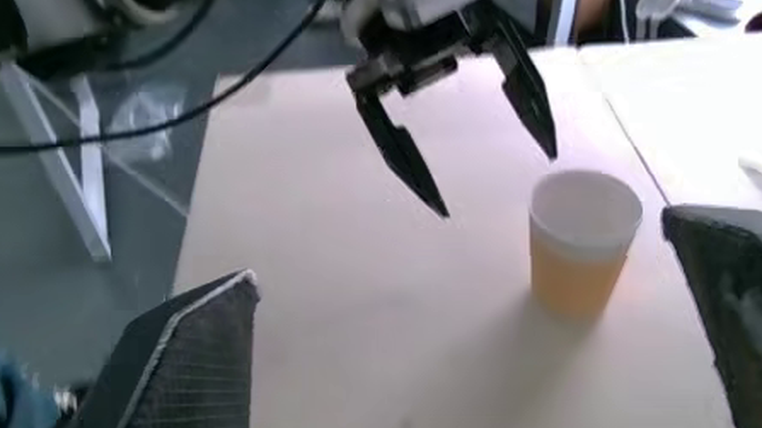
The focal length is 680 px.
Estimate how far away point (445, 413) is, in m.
0.40
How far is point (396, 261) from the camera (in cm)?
49.4
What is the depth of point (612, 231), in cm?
45.4
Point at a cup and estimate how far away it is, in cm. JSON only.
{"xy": [583, 212], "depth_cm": 46.0}
